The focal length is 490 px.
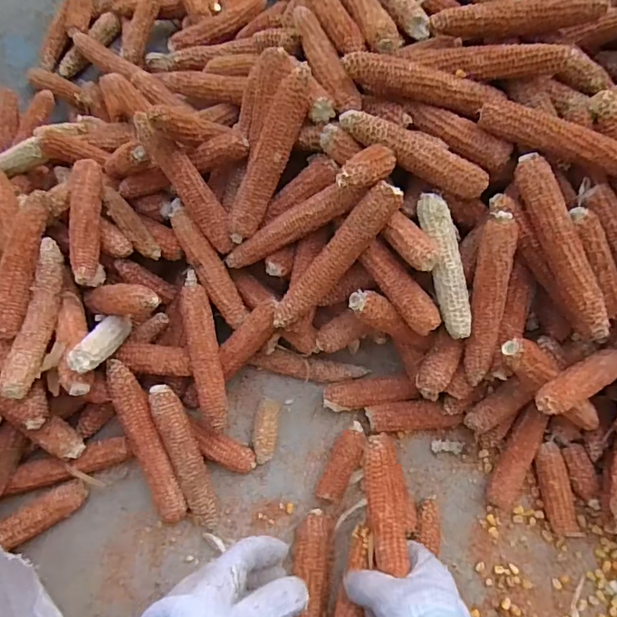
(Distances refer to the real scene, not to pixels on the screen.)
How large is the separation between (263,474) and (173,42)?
610 mm

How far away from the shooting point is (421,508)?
524mm

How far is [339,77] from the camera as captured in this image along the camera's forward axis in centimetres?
48.3

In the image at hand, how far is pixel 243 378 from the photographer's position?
0.601m

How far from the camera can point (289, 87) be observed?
0.455 meters

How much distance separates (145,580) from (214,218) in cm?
40.1

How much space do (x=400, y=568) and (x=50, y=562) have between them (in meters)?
0.382

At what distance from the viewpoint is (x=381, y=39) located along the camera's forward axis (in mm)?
477

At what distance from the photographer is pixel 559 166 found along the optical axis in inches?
18.88

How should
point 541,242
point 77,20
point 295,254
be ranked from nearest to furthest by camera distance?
point 541,242, point 295,254, point 77,20

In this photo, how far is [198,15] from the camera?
0.726 metres

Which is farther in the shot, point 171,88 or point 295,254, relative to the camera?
point 171,88

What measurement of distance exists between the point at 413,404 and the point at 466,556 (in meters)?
0.171

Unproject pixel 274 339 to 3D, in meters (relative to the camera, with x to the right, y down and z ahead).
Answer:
(-0.039, 0.035, 0.564)

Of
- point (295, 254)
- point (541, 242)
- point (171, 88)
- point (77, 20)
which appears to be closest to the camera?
point (541, 242)

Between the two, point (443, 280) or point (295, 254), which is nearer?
point (443, 280)

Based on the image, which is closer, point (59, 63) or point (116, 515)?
point (116, 515)

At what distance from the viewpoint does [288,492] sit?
0.555 m

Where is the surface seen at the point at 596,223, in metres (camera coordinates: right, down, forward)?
(0.266, -0.079, 0.444)

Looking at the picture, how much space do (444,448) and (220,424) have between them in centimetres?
25.4

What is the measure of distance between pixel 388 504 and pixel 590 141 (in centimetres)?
37.9

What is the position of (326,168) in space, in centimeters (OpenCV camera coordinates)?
(1.8, -13.7, 47.9)

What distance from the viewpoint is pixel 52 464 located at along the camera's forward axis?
0.556 metres
